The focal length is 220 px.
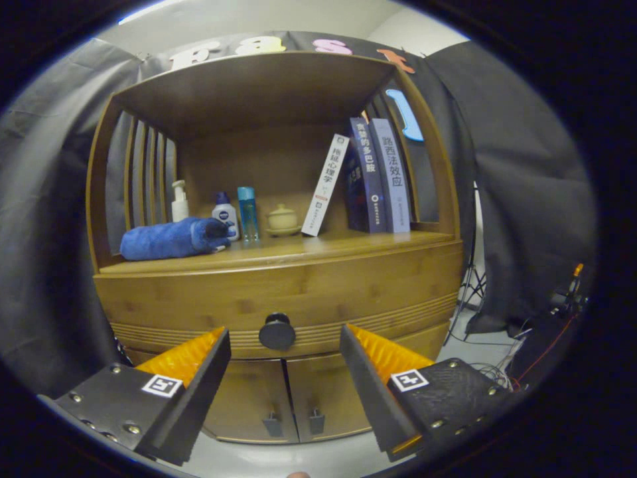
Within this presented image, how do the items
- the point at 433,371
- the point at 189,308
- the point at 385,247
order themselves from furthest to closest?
the point at 385,247
the point at 189,308
the point at 433,371

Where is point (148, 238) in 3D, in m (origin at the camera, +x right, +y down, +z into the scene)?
(-0.255, -0.004, 0.255)

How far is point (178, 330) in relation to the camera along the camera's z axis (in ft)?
0.681

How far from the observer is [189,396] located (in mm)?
52

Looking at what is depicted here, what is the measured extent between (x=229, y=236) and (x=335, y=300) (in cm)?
35.3

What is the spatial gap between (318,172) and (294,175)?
70 mm

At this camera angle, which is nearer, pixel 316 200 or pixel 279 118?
pixel 316 200

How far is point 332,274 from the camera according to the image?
23.5 centimetres

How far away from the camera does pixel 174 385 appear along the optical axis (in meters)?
0.051

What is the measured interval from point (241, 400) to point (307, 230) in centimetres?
38.0

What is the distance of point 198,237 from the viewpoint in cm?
27.6

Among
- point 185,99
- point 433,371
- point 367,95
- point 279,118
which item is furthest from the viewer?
point 279,118

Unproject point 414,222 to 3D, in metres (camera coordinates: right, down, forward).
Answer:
(0.181, -0.036, 0.379)

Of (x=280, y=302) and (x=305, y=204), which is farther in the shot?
(x=305, y=204)

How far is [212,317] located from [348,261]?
6.81 inches

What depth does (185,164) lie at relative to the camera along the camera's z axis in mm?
513

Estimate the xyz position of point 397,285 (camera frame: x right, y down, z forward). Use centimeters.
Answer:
(9.9, 6.4, 25.1)

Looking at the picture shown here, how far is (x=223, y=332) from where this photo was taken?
0.407ft

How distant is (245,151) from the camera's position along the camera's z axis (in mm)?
544

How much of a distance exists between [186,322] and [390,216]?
1.222 ft

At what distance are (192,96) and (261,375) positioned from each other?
58.5cm

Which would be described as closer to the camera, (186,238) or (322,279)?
(322,279)

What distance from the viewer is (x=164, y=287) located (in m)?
0.201
